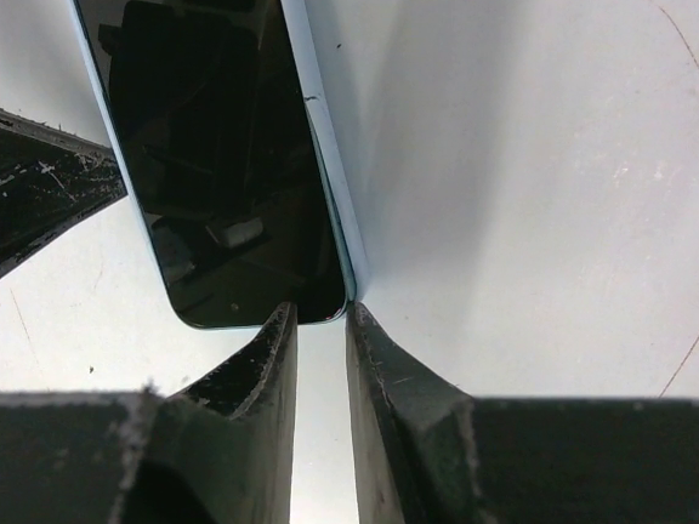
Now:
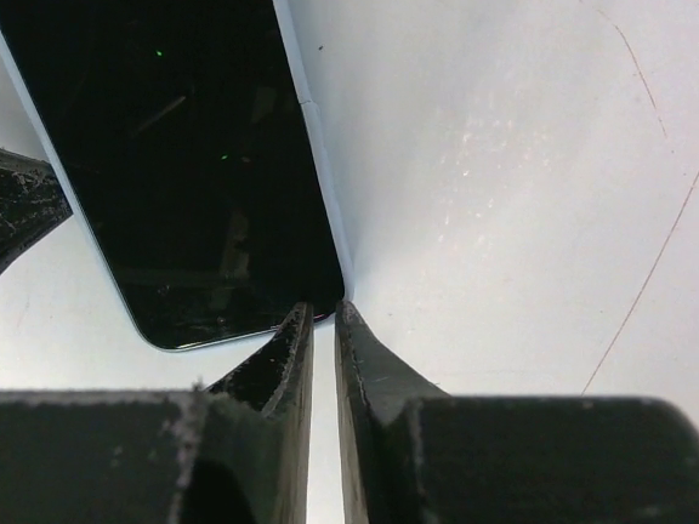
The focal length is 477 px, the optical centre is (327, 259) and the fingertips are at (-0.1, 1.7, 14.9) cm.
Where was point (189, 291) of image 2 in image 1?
[220, 273]
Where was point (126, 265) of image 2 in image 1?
[168, 244]
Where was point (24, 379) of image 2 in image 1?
[96, 338]
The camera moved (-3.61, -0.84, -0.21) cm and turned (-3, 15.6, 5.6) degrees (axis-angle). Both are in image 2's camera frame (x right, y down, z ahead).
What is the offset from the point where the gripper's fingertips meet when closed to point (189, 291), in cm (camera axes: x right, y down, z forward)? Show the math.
Match in image 1: (220, 273)
Lens distortion: small
With the camera's turn undone = (220, 273) rotated by (3, -15.6, -5.6) degrees = (72, 266)
Disparity in x = 72 - 189 = -117 px
Pixels from centre = 72 - 327 = -255 px
Depth = (focal length * move right - pixels from centre * move ahead) / disparity = (477 * (-3.61) - (-255) * (-0.21)) / (-117) = (-1721.97 - 53.55) / (-117) = -1775.52 / (-117) = 15.2 cm
Right of the camera = (x - centre x) * depth / focal length = (189 - 327) * 15.2 / 477 = -4.4 cm
Down from the camera = (y - centre y) * depth / focal length = (291 - 259) * 15.2 / 477 = 1.0 cm
From the fingertips = (right, down, depth) - fingertips = (-4.4, 1.0, 15.2) - (-0.1, 1.7, 14.9) = (-4.3, -0.7, 0.3) cm
Between the fingers? maybe
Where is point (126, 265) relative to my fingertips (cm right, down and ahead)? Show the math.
Match in image 1: (168, 244)
Lens distortion: small
With the camera's turn undone = (168, 244) rotated by (3, -15.6, -5.6) degrees = (2, 240)
Disparity in x = 2 - 126 = -124 px
Pixels from centre = 2 - 327 = -325 px
Depth = (focal length * move right - pixels from centre * move ahead) / disparity = (477 * (-3.61) - (-325) * (-0.21)) / (-124) = (-1721.97 - 68.25) / (-124) = -1790.22 / (-124) = 14.4 cm
Right of the camera = (x - centre x) * depth / focal length = (126 - 327) * 14.4 / 477 = -6.1 cm
Down from the camera = (y - centre y) * depth / focal length = (265 - 259) * 14.4 / 477 = 0.2 cm
From the fingertips = (right, down, depth) - fingertips = (-6.1, 0.2, 14.4) - (-0.1, 1.7, 14.9) = (-6.0, -1.5, -0.5) cm
Between the fingers? no
